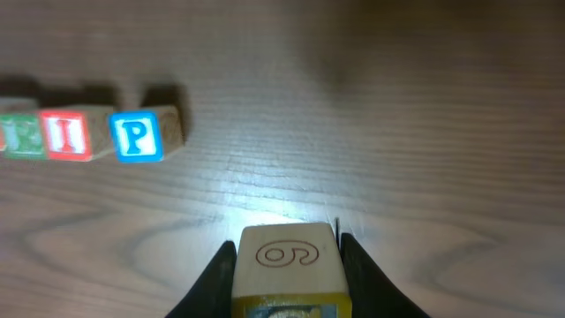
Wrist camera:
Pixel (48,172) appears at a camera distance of 0.22 meters.
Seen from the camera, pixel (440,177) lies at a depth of 0.19 meters.
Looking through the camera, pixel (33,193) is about 0.23 meters away.
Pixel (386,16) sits 0.16 meters from the camera.
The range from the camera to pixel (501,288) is 0.21 meters.
